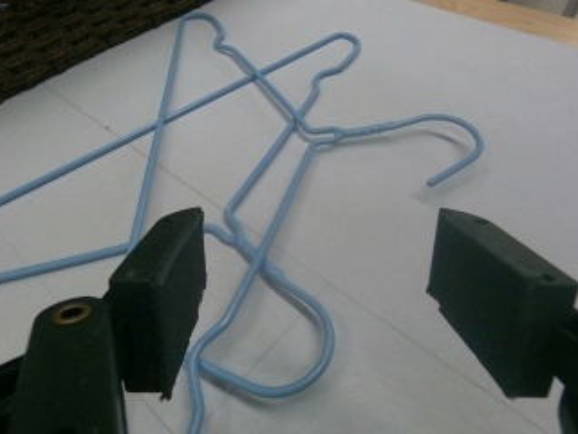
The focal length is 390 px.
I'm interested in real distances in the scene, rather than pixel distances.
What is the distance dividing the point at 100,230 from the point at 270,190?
0.321ft

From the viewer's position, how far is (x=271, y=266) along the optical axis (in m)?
0.19

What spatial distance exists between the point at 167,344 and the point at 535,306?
0.07 meters

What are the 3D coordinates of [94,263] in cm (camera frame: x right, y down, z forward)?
(-10.1, 2.4, 20.3)

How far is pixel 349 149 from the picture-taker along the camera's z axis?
251 mm

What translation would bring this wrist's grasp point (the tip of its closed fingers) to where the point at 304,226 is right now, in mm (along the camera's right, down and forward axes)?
(1, -1, 101)

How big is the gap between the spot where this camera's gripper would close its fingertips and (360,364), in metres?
0.08

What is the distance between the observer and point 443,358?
167 millimetres

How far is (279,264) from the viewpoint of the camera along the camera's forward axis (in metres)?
0.20

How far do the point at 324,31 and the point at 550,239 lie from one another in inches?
9.84

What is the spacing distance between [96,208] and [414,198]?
0.602ft

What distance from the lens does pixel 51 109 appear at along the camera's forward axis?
28.8cm

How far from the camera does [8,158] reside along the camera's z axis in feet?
0.84

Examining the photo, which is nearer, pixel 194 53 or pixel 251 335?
pixel 251 335

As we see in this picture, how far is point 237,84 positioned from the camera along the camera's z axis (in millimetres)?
299

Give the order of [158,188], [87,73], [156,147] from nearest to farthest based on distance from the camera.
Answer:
[158,188] → [156,147] → [87,73]

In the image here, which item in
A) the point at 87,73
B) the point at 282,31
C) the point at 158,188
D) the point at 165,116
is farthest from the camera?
the point at 282,31

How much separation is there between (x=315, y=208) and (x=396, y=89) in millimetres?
130

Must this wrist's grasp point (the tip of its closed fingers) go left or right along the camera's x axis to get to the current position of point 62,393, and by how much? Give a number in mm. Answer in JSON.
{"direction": "left", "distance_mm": 36}

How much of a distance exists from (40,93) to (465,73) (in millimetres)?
329

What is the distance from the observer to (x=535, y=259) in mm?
75

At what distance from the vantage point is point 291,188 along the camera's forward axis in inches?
8.92

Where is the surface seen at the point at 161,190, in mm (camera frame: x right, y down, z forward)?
(-76, -16, 234)

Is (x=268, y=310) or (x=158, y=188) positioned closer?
(x=268, y=310)

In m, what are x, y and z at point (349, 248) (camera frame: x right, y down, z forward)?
(0.031, 0.016, 0.204)

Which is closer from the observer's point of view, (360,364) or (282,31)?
(360,364)

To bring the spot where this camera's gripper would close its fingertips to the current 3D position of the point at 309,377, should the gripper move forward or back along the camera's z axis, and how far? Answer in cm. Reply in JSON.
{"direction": "forward", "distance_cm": 4.6}
